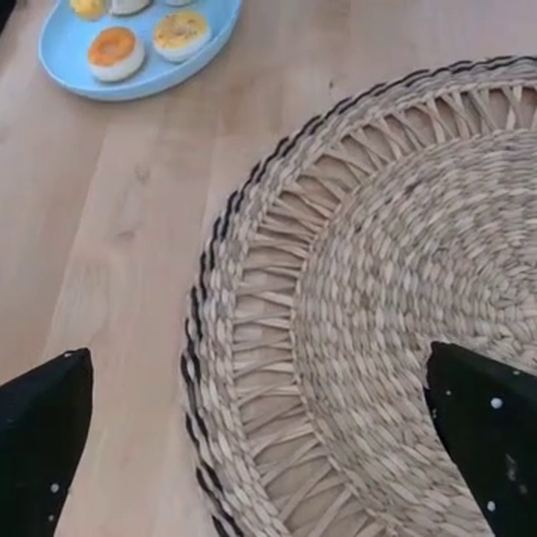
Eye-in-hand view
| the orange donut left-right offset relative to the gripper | left 9 cm |
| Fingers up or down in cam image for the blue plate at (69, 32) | up |
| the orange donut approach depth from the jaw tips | 35 cm |
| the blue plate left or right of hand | left |
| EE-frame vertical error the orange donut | up 10 cm |
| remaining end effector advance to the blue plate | 40 cm |
